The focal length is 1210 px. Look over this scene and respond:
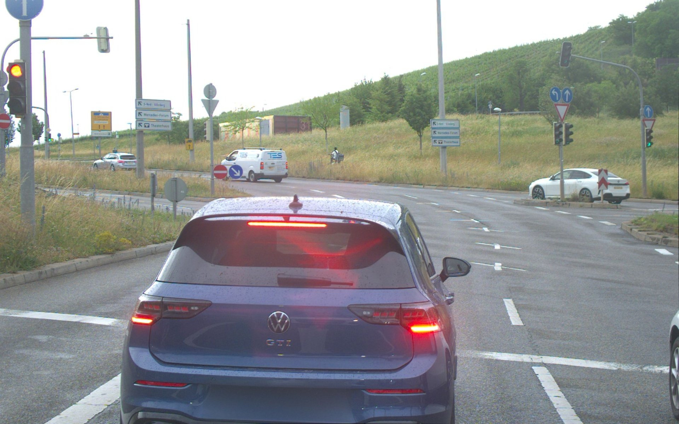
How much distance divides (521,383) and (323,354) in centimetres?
422

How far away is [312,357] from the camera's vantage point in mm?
5756

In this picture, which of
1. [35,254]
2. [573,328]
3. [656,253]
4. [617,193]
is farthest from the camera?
[617,193]

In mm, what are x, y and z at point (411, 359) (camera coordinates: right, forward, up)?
(350, 5751, -718)

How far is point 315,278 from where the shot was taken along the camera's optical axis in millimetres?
5824

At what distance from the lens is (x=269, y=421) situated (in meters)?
5.65

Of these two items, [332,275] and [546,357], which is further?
[546,357]

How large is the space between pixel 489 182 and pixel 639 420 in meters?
55.4

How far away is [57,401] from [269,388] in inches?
122

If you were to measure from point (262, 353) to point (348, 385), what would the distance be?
0.45 meters

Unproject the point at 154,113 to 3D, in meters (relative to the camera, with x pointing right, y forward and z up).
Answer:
(-8.99, 59.45, 4.62)

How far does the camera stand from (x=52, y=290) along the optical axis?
15.7m

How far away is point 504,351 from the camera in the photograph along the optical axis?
1152cm

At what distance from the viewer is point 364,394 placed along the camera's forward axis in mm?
5681

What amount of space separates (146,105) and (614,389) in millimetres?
51017

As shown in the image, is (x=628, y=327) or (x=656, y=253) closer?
(x=628, y=327)

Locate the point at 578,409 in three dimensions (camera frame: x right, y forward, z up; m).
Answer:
(1.70, 8.51, -1.41)

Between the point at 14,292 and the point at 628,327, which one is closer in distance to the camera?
the point at 628,327

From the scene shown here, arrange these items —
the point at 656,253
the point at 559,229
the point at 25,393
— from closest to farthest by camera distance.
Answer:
the point at 25,393
the point at 656,253
the point at 559,229

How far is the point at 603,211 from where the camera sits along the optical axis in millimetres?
39758

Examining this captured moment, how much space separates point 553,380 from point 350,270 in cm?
451

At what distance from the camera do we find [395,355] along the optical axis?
5802 millimetres

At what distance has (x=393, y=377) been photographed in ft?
18.8
